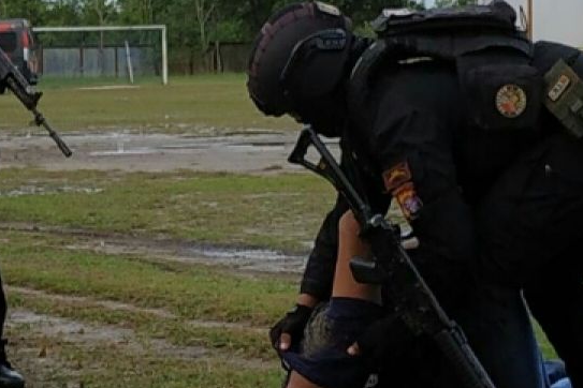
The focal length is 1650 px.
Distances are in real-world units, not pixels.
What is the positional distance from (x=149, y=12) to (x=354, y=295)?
246ft

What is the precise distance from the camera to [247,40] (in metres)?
74.4

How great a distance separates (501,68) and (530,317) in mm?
1270

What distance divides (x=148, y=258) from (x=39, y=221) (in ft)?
8.54

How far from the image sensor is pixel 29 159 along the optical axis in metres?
20.0

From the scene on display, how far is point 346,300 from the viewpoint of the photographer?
5.17 m

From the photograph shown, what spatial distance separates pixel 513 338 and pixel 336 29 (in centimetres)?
110

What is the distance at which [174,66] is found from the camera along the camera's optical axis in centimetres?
7023

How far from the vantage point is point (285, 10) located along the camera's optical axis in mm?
4983

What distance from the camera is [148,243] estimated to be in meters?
11.5

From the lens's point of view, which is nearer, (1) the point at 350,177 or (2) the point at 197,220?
(1) the point at 350,177

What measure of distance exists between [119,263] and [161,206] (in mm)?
3585

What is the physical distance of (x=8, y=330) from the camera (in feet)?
26.3

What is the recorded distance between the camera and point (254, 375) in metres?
6.69

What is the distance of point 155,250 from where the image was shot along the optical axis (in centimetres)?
1120

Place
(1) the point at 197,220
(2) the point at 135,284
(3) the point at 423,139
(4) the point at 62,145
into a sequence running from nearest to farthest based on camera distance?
(3) the point at 423,139 < (4) the point at 62,145 < (2) the point at 135,284 < (1) the point at 197,220

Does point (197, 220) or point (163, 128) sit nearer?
point (197, 220)

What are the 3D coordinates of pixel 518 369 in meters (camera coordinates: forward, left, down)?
(5.10, -0.70, 0.54)

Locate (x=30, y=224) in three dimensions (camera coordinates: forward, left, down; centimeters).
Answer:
(1288, 205, 24)

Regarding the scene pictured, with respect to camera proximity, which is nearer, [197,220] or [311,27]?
[311,27]

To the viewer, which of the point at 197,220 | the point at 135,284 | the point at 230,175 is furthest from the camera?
the point at 230,175

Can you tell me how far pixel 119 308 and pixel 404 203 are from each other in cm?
419

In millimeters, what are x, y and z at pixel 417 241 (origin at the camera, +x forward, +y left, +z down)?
(4814, -366, 139)
